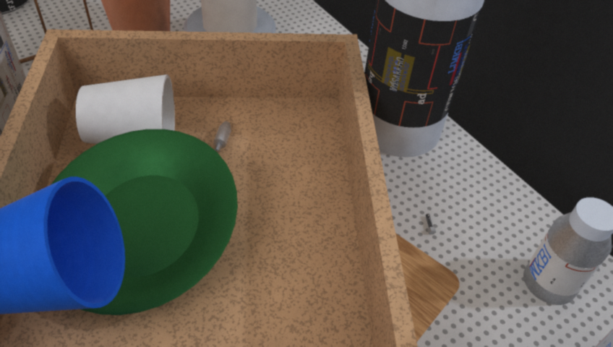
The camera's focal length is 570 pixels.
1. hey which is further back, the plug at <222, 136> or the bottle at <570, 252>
the plug
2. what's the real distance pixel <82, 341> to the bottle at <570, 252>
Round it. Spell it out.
thirty-six centimetres
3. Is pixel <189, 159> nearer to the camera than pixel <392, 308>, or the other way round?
pixel <392, 308>
